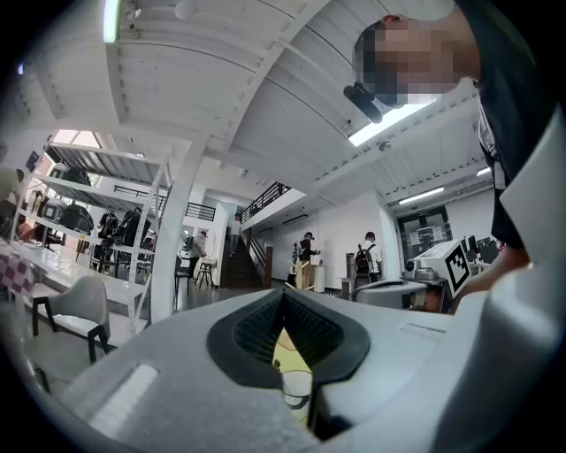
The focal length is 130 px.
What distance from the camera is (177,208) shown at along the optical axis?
1.41 meters

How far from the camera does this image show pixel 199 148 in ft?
5.61

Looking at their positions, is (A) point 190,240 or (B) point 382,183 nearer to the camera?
(B) point 382,183

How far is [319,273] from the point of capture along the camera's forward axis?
11.636ft

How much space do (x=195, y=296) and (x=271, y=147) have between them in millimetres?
3271

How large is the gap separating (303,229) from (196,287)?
3899mm

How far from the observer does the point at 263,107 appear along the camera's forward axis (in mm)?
1479

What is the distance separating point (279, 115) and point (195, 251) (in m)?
4.35

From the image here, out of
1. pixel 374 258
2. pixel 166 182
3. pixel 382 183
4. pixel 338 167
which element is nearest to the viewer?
pixel 166 182

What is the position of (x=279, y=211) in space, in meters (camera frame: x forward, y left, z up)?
(4.312, 0.098, 0.444)

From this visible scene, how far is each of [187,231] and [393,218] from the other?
9604 millimetres

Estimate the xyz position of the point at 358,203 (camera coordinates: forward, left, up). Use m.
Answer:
(3.428, -2.117, 0.581)

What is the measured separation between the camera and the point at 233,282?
3711 millimetres

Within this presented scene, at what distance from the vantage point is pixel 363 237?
3.17 m

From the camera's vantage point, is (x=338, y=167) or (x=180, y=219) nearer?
(x=180, y=219)

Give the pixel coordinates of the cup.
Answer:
(297, 389)

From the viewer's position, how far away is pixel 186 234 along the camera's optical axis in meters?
6.52

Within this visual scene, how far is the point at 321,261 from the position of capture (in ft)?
13.24
